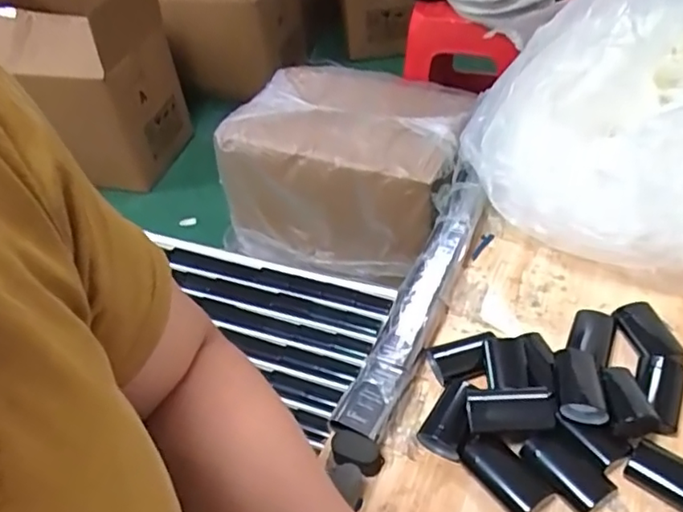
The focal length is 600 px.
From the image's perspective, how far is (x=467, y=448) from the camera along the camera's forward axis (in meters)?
0.430

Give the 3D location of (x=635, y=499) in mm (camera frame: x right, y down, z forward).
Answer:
(200, 166, 409)

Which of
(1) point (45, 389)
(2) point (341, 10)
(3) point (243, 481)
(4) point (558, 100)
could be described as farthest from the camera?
(2) point (341, 10)

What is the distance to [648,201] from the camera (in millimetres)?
481

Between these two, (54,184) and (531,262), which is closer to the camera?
(54,184)

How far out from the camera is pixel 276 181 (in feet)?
4.487

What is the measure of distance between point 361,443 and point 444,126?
962mm

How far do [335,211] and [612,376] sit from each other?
0.911 metres

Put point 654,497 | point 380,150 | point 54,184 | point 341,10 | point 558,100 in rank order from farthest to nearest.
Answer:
point 341,10
point 380,150
point 558,100
point 654,497
point 54,184

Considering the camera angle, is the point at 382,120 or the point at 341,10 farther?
the point at 341,10

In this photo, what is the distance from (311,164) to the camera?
1302 mm

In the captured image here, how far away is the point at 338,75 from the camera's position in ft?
5.206

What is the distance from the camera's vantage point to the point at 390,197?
1255 millimetres

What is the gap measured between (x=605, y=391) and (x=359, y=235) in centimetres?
88.4

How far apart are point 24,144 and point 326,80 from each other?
4.577 ft

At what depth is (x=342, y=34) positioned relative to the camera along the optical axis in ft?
9.053

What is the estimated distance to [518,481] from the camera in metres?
0.414

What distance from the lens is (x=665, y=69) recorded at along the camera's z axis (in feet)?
2.287

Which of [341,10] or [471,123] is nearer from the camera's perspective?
[471,123]

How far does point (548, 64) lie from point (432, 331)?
1.104 feet

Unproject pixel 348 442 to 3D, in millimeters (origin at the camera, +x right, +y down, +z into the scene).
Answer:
(5, 135, 434)

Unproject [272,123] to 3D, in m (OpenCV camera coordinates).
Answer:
(-0.159, -0.308, 1.392)

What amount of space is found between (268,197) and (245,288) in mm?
484
